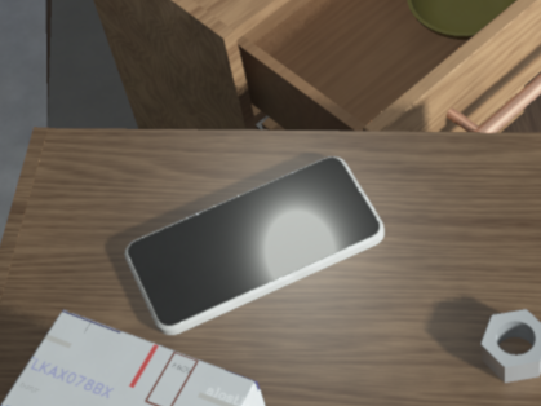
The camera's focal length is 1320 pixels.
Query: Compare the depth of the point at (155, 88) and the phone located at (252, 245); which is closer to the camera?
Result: The phone located at (252, 245) is nearer.
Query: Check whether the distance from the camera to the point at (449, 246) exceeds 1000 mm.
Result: Nope.
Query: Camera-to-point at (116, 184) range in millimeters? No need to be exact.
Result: It's about 808 mm away.
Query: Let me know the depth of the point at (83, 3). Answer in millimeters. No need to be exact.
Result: 1389 mm.
